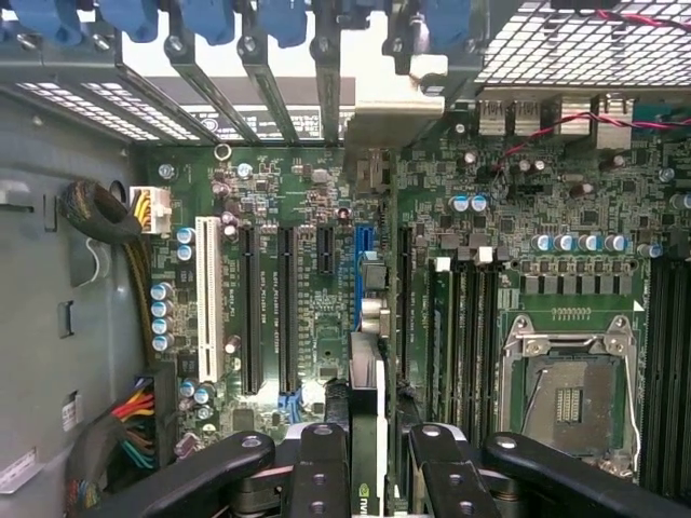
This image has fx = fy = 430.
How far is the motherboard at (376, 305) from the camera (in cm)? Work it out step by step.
Real size ~ 27.0 cm
Opposite edges: (154, 305), (649, 305)
Apparent size = 649 - 154 = 495 px
Distance = focal length * real size / apparent size = 430 * 27.0 / 495 = 23.5 cm
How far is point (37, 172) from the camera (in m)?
0.154
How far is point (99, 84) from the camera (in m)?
0.132
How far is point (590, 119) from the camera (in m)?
0.201
